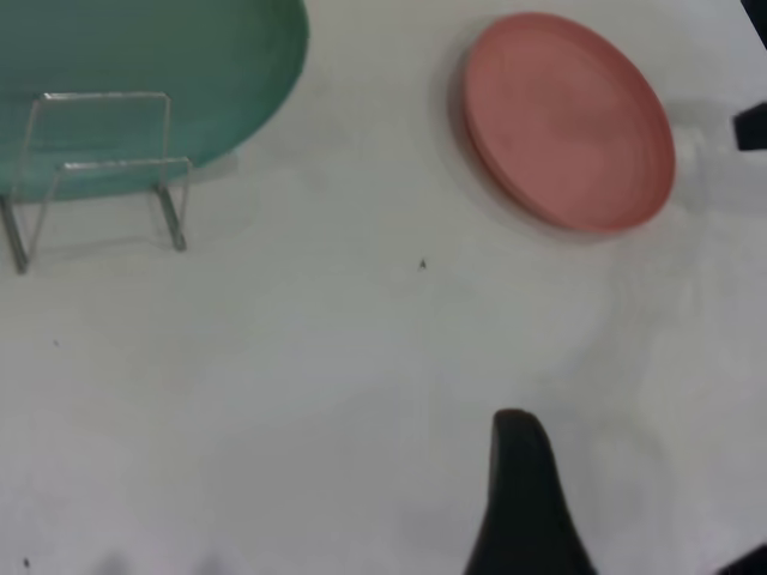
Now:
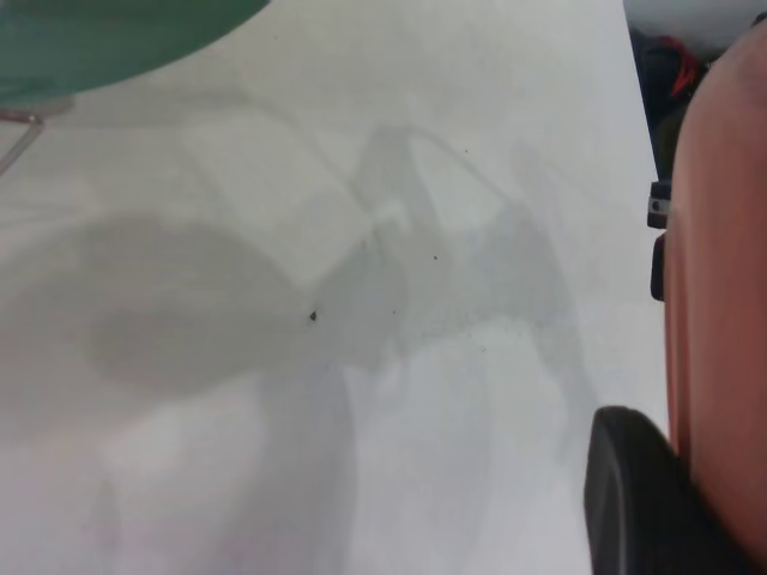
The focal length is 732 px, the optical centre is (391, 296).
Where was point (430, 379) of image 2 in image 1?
[539, 310]
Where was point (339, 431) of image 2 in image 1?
[462, 351]
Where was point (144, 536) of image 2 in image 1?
[329, 417]
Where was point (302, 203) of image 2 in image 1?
[406, 200]
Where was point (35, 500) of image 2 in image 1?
[260, 395]
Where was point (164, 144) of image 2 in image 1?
[303, 183]
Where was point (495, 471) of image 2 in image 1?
[619, 377]
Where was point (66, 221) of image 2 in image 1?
[252, 238]
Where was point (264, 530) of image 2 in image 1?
[413, 416]
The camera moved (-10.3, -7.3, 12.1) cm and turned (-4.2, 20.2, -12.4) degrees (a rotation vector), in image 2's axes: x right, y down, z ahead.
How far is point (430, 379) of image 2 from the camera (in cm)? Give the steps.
Match in image 1: (539, 310)
Lens distortion: small
Without the rotation = (539, 310) rotated by (4.2, -20.2, 12.4) degrees = (279, 260)
Parallax in x = 279 - 430 = -151 px
Pixels from centre = 279 - 391 = -112 px
Depth = (focal length × move right - pixels from centre × move ahead) / parallax = (732 × (-10.3) - (-112) × 12.1) / (-151) = (-7539.6 - (-1355.2)) / (-151) = -6184.4 / (-151) = 41.0 cm
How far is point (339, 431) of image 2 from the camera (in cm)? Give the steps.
Match in image 1: (462, 351)
Lens distortion: small
Without the rotation = (462, 351) rotated by (4.2, -20.2, 12.4) degrees = (194, 284)
Parallax in y = 284 - 431 = -147 px
Pixels from centre = 284 - 296 = -12 px
Depth = (focal length × move down - pixels from centre × move ahead) / parallax = (732 × (-7.3) - (-12) × 12.1) / (-147) = (-5343.6 - (-145.2)) / (-147) = -5198.4 / (-147) = 35.4 cm
